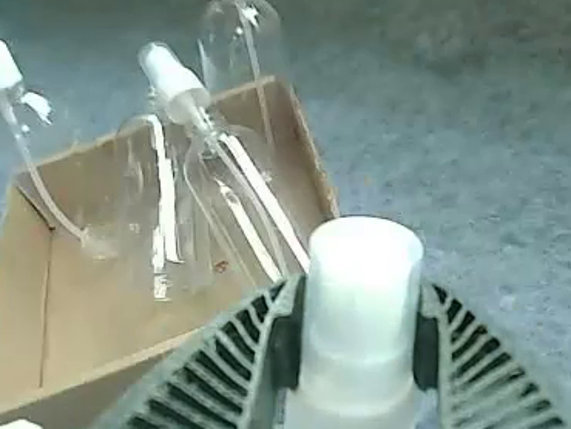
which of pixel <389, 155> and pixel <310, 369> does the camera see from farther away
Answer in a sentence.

Between pixel <389, 155> and pixel <310, 369>, the object deeper in the scene is pixel <389, 155>.

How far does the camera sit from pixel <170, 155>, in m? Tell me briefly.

The camera sees pixel <170, 155> at a depth of 0.344 meters.

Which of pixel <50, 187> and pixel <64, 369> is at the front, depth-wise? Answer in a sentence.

From the camera's viewpoint, the closer of pixel <50, 187> and pixel <64, 369> is pixel <64, 369>.

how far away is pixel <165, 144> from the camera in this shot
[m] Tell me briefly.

Judging by eye, pixel <165, 144> is 0.348 meters from the camera.

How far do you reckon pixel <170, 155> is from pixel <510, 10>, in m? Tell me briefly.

From pixel <170, 155> to pixel <510, 10> it is 0.235 meters.

